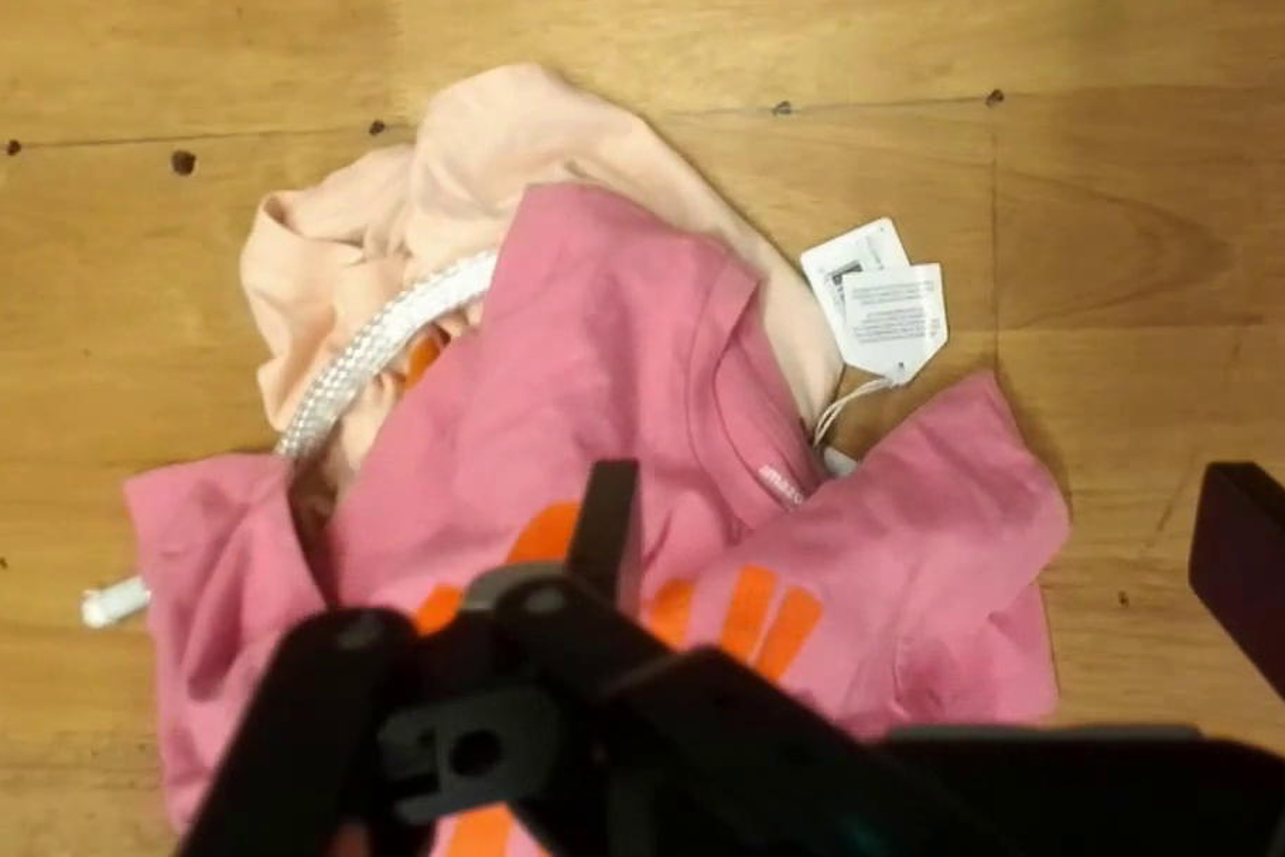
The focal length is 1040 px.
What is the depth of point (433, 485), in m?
0.317
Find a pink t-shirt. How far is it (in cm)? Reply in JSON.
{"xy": [857, 579], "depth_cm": 28.3}
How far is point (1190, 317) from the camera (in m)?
0.332
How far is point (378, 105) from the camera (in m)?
0.367
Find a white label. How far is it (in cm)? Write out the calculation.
Location: (895, 314)
Edges: (890, 267), (897, 383)
Span in the image = √((897 - 890)² + (383 - 267)²) = 116 px
Physical span ≈ 3.9 cm
Distance = focal length · physical span / span in the image = 1040 · 3.9 / 116 = 35.0 cm
